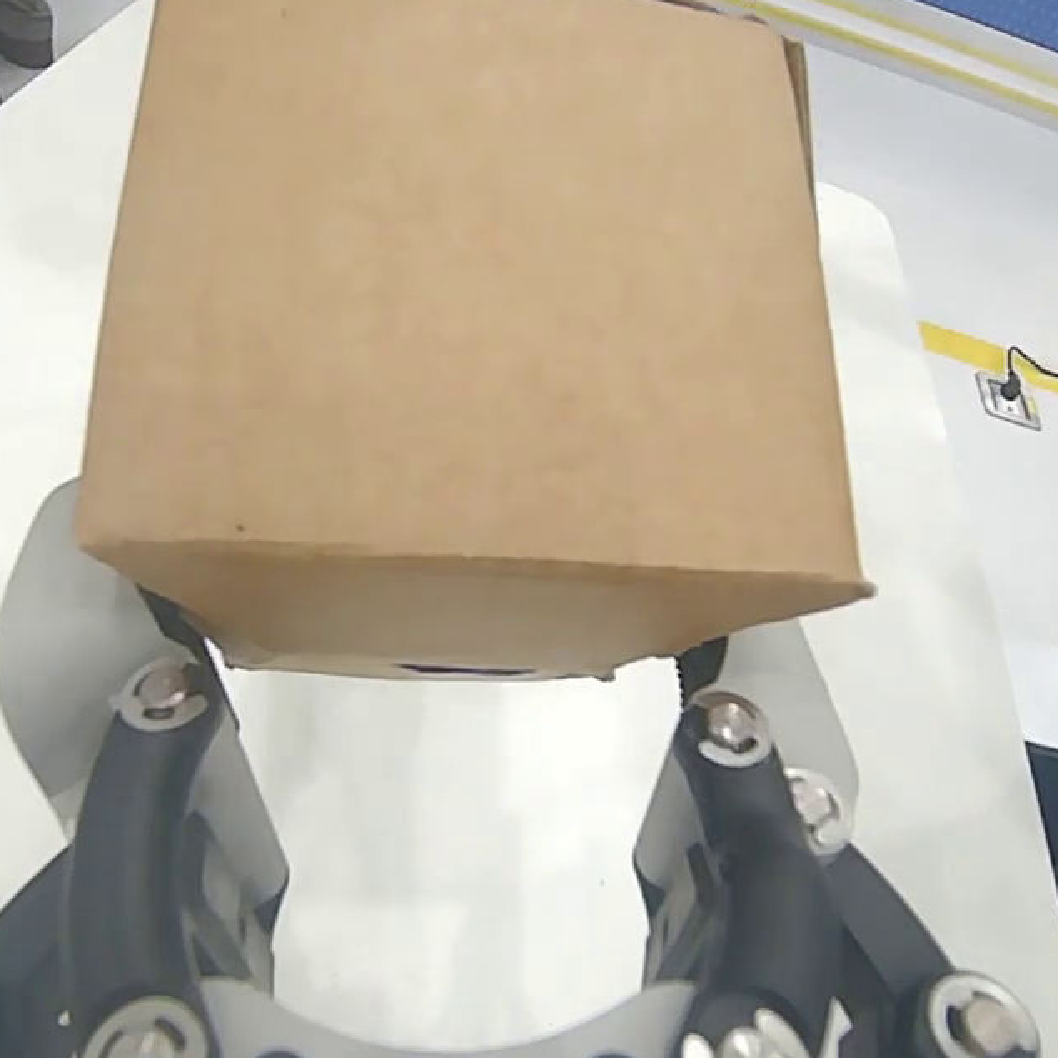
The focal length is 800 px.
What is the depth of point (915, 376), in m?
0.511
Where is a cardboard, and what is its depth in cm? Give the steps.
Position in the image: (469, 371)
Edges: (110, 269), (821, 278)
Apparent span = √((821 - 110)² + (278 - 269)²) = 711 px
Physical span ≈ 7.7 cm
Distance from the camera = focal length × physical span / apparent span = 800 × 7.7 / 711 = 8.7 cm
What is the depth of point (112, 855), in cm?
7.3
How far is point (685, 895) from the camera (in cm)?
8.8
